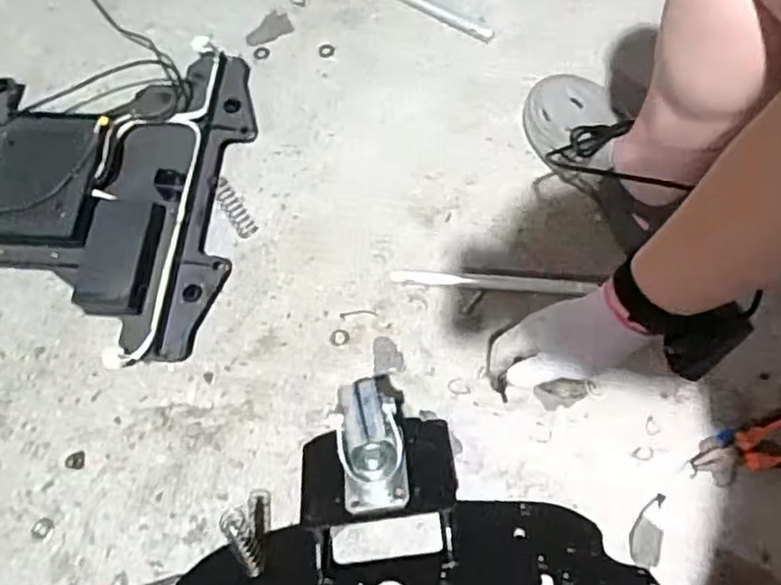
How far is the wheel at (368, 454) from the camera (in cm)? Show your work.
Opposite edges: (363, 378), (376, 514)
True size ≈ 14.0 cm
Apparent size = √((376 - 363)² + (514 - 378)²) = 137 px
Focal length ≈ 680 px
Depth = focal length × true size / apparent size = 680 × 14.0 / 137 = 69.5 cm
